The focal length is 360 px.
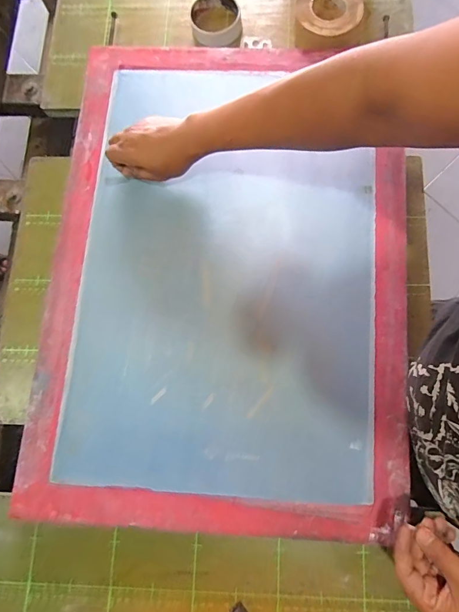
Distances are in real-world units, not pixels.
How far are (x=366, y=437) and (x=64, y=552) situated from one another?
40.4 centimetres

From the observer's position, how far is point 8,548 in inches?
19.07

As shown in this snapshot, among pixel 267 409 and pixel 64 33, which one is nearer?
pixel 267 409

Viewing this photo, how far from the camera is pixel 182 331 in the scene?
18.97 inches

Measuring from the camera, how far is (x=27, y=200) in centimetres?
59.9

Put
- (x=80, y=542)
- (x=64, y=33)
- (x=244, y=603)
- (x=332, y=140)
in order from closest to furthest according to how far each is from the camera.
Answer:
1. (x=332, y=140)
2. (x=244, y=603)
3. (x=80, y=542)
4. (x=64, y=33)

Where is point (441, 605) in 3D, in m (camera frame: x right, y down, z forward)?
(0.191, 0.269, 0.289)

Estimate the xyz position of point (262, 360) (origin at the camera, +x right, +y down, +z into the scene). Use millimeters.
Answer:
(47, 73, 463)

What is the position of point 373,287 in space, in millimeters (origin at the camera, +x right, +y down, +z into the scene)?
(191, -22, 451)

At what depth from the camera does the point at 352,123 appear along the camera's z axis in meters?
0.332

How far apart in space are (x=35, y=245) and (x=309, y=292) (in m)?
0.407

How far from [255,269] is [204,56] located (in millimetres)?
350

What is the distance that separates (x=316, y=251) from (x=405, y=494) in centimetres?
31.9

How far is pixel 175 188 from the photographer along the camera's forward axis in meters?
0.511

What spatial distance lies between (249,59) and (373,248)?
1.137 ft

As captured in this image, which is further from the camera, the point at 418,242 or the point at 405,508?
the point at 418,242

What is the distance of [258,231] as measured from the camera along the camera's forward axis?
49.3 centimetres

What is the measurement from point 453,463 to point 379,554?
7.60 inches

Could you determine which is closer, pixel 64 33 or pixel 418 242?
pixel 418 242

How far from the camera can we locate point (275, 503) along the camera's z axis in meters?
0.416

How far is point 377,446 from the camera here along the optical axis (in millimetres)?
407

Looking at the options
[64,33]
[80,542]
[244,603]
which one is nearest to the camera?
[244,603]

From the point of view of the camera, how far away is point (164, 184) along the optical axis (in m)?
0.516
